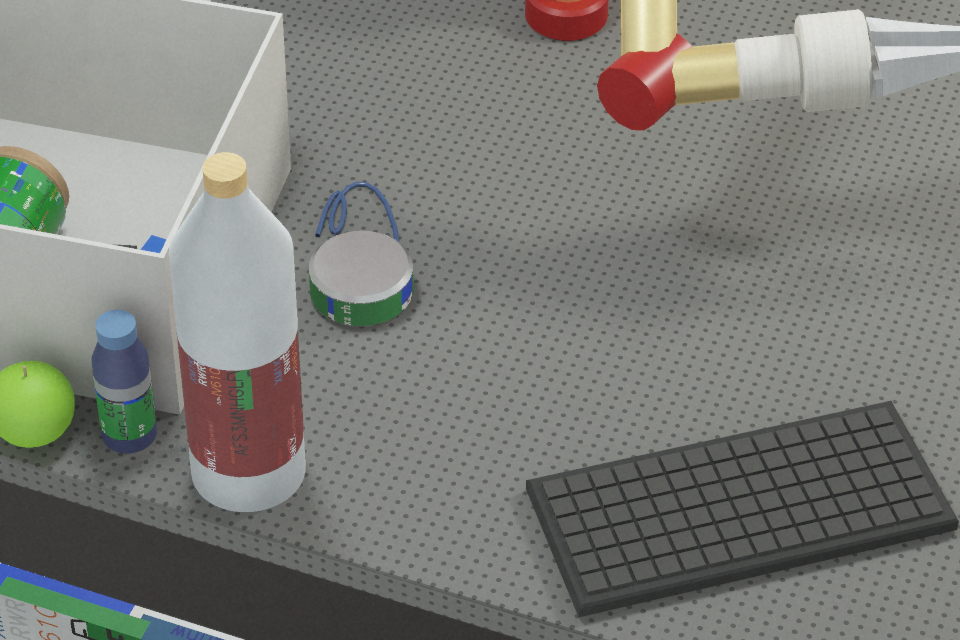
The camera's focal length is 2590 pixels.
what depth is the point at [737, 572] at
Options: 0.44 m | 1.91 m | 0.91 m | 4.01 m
1.91 m
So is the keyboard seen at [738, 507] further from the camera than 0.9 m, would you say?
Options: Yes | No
Yes
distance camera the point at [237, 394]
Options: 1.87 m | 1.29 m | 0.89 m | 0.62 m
1.87 m
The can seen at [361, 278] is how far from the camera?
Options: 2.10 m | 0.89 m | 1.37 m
2.10 m
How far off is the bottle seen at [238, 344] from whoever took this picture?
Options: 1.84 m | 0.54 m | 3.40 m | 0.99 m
1.84 m
